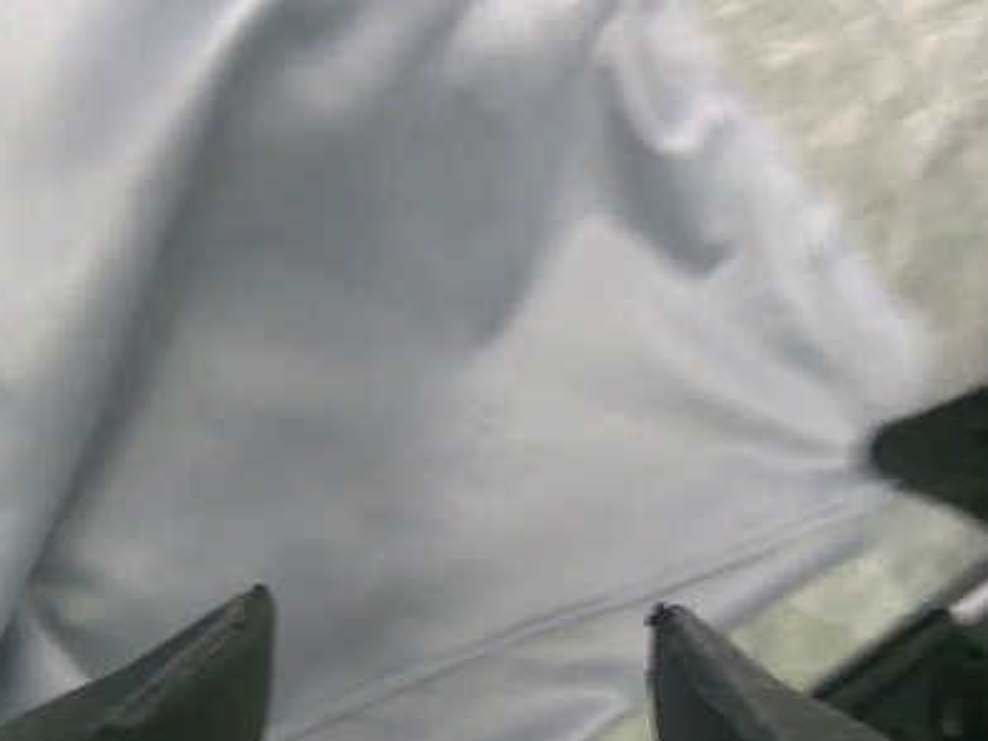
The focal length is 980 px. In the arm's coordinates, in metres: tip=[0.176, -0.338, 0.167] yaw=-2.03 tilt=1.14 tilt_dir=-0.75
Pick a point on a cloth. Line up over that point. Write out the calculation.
Cloth: at (345, 255)
Spot straight below the gripper: (206, 644)
Gap right in the image ≈ 0.018 m
Gap up in the image ≈ 0.101 m
Image right, in the arm's axes = (cos(yaw), sin(yaw)) = (cos(-2.03), sin(-2.03)) = (-0.443, -0.896)
Image up, in the arm's axes = (-sin(yaw), cos(yaw)) = (0.896, -0.443)
Move = gap right * image right + gap up * image up = 0.018 * (-0.443, -0.896) + 0.101 * (0.896, -0.443) = (0.083, -0.061) m
Goal = tip + move = (0.176, -0.338) + (0.083, -0.061) = (0.259, -0.399) m
Length of the move = sqrt(0.083^2 + (-0.061)^2) = 0.103 m
Already lined up (within 0.02 m)? 0.103 >= 0.02, so no
